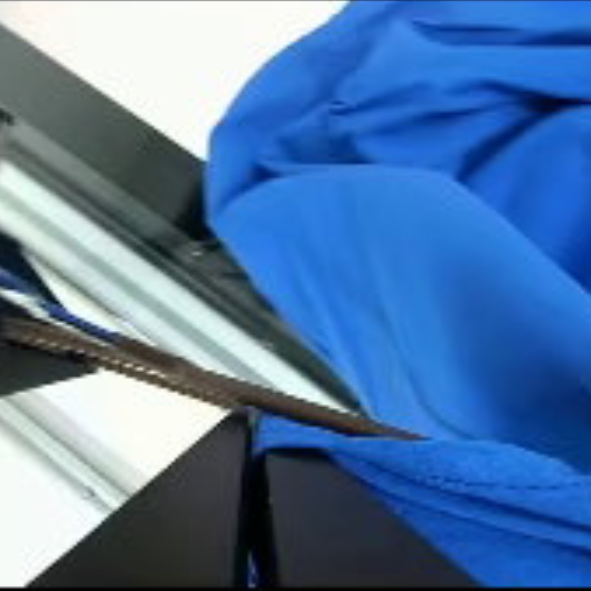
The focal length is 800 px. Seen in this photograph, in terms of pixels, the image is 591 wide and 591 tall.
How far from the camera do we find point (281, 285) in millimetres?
370

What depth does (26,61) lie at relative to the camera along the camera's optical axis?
1.625ft

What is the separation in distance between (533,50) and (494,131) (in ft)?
0.118

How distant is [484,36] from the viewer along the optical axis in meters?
0.370

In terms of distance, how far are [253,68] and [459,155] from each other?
0.131 m

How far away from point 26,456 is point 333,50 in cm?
30.7

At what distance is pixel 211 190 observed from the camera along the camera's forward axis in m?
0.393

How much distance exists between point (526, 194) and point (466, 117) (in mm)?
44

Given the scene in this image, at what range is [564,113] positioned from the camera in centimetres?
36.2

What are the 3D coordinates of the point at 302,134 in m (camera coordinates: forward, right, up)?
(0.393, 0.003, 0.078)

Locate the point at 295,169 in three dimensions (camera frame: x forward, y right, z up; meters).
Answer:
(0.383, 0.000, 0.059)

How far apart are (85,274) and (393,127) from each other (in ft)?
0.707

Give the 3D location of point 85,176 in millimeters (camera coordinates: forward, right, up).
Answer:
(479, -126, 71)

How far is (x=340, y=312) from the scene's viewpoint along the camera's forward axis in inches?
13.73

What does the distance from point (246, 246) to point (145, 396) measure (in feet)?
0.458

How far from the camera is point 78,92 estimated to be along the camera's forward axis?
0.476m

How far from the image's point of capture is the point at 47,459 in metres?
0.492

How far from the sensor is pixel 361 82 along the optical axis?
0.371 metres

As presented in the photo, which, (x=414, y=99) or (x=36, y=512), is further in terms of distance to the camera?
(x=36, y=512)

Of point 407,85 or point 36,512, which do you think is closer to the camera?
point 407,85
